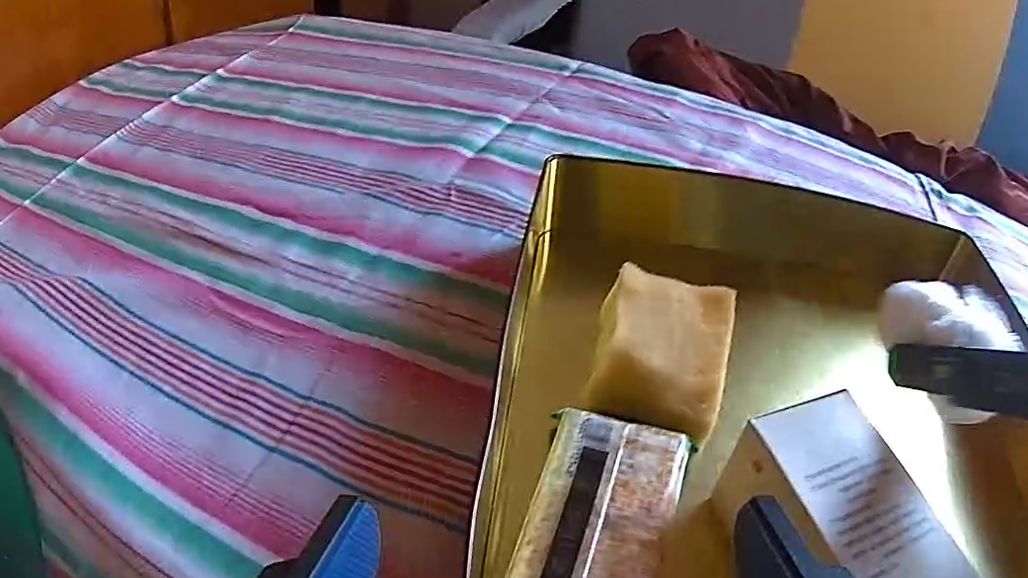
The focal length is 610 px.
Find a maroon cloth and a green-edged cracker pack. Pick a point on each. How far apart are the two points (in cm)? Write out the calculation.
Maroon cloth: pixel (908, 149), depth ≈ 52.1 cm
Green-edged cracker pack: pixel (593, 553), depth ≈ 19.5 cm
Gap in the image plane ≈ 43.4 cm
Depth gap = 52.1 - 19.5 = 32.6 cm
Distance = √(gap in the image plane² + depth gap²) = √(43.4² + 32.6²) = 54.3 cm
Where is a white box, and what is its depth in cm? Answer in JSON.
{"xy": [865, 509], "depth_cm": 17.3}
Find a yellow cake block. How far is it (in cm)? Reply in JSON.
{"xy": [668, 346], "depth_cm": 25.5}
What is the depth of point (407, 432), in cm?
25.0
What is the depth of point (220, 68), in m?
0.507
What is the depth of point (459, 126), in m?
0.438
